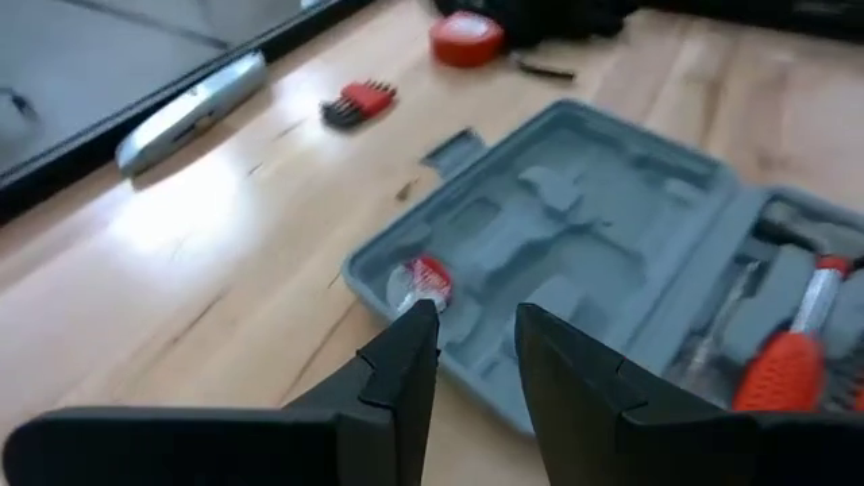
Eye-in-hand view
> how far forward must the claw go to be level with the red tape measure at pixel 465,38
About 32 cm along the axis.
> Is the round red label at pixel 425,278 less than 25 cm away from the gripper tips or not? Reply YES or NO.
YES
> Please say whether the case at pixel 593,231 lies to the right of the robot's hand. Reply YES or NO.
YES
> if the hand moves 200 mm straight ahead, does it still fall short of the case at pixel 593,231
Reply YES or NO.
NO
